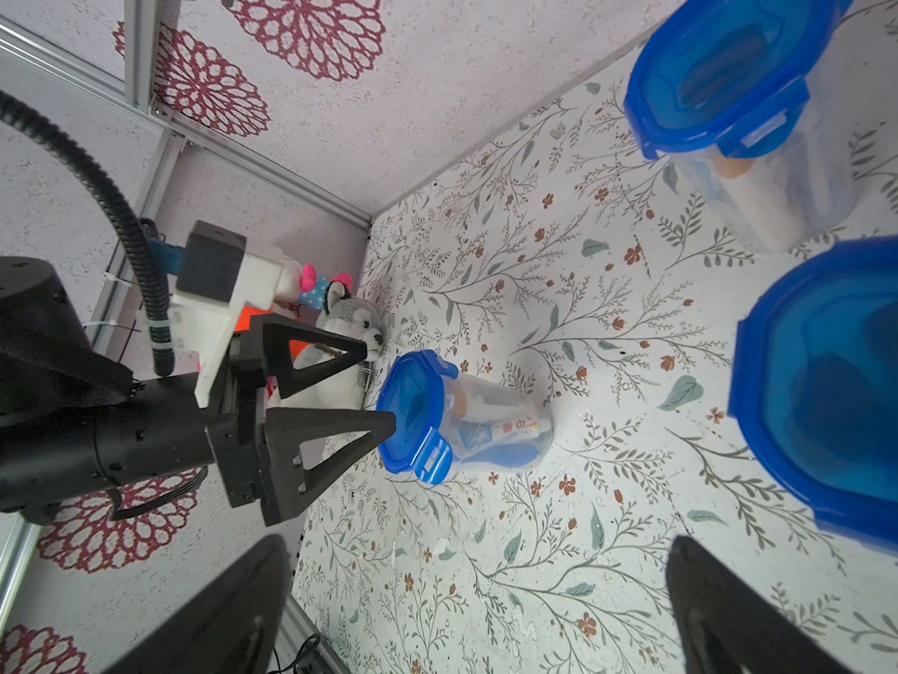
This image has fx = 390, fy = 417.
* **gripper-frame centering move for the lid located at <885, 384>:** 13 centimeters right and 2 centimeters up
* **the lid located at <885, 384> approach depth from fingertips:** 4 centimeters
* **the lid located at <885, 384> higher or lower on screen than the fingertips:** higher
